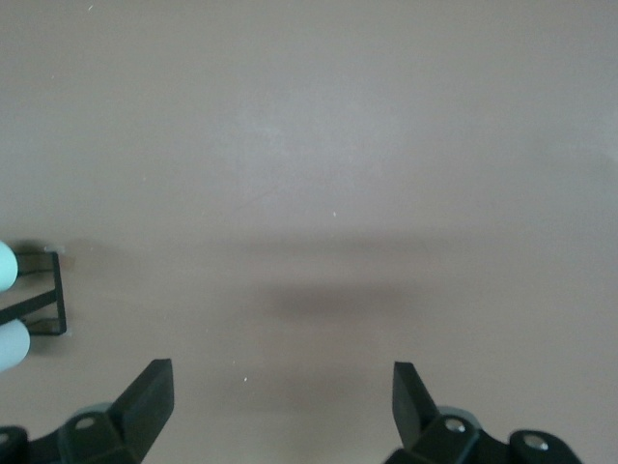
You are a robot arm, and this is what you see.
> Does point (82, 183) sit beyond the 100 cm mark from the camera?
No
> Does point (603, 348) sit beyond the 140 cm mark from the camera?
No
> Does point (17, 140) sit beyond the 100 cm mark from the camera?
No
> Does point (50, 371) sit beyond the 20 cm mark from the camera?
Yes
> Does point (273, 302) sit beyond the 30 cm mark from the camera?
Yes
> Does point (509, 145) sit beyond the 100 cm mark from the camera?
No
